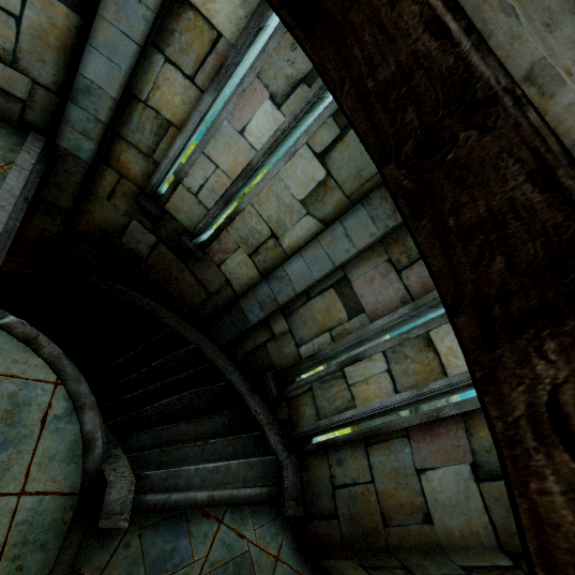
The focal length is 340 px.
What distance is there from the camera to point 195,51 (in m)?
4.05

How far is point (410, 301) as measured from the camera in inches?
156

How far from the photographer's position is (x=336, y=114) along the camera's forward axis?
4.00 metres

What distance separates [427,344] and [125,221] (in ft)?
16.7

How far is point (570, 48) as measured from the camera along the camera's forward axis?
2.91ft

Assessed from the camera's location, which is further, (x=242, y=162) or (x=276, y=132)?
(x=242, y=162)

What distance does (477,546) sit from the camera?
2.94 meters

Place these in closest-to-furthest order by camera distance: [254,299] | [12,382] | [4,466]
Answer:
[4,466], [12,382], [254,299]

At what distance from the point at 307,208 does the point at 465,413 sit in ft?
9.97

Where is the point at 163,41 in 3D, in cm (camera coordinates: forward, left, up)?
(402, 139, 275)

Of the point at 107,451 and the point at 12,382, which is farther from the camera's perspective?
the point at 107,451

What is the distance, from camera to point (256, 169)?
4.79 meters

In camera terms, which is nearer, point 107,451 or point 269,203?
point 107,451

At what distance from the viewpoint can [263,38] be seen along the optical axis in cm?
8073

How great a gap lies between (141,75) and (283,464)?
529 centimetres

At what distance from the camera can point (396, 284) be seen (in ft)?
13.4

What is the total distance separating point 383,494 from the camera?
373cm

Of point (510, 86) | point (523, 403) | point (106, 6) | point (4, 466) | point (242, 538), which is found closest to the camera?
point (523, 403)

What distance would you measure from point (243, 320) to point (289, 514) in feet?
9.37

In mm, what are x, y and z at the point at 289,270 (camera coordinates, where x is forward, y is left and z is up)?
(4924, -38, 236)

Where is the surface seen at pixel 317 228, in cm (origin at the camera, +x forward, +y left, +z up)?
(461, -41, 78)

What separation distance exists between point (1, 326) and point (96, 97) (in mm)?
2907

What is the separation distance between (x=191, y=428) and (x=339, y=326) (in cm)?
250
